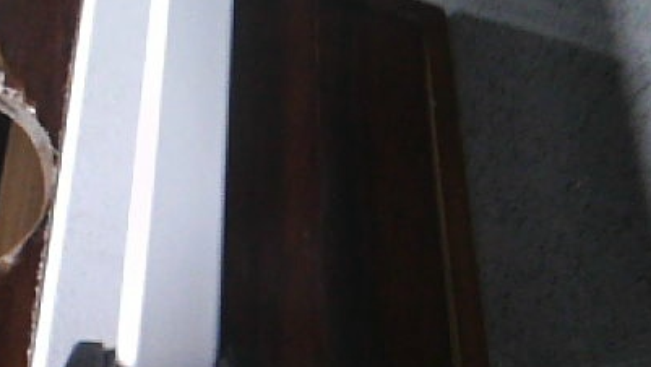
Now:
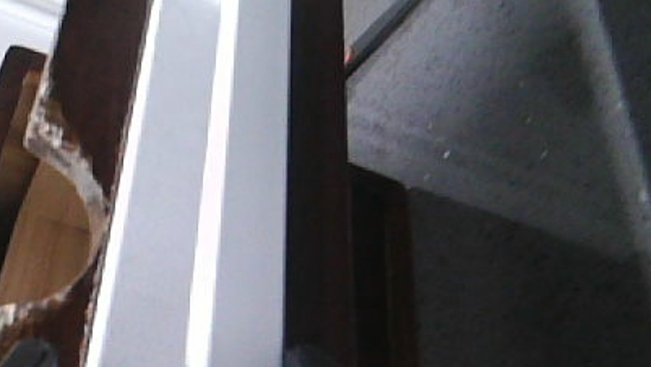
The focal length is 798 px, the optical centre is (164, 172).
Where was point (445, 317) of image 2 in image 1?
[498, 145]
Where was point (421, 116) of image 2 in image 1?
out of view
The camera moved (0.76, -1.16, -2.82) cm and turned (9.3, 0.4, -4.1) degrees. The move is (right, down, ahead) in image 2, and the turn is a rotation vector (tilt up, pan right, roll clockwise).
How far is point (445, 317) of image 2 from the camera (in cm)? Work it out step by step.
Match in image 1: (498, 145)
Lens distortion: small
Corrected for the turn = (498, 145) rotated by (-9.3, -0.4, 4.1) degrees = (491, 299)
Disparity in x = 491 - 445 = 46 px
Pixels from centre = 491 - 164 = 327 px
Depth = (focal length · move right - pixels from centre · move ahead) / disparity = (798 · 0.76 - 327 · (-2.82)) / 46 = (606.48 - (-922.14)) / 46 = 1528.62 / 46 = 33.2 cm
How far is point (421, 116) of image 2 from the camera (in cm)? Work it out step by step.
Match in image 1: out of view, so can't triangulate
Estimated depth ≈ 40.7 cm
